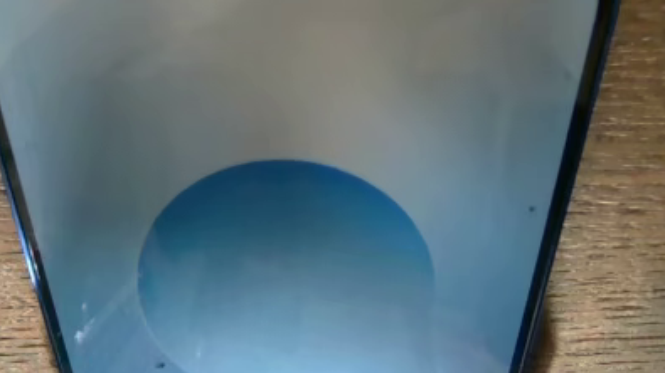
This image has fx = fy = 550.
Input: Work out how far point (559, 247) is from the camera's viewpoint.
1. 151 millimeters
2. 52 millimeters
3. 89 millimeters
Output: 3
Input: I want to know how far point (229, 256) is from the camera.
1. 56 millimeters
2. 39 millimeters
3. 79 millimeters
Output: 3
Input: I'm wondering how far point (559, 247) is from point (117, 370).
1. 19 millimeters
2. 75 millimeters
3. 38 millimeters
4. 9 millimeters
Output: 2
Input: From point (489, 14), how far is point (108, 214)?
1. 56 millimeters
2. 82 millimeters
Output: 1
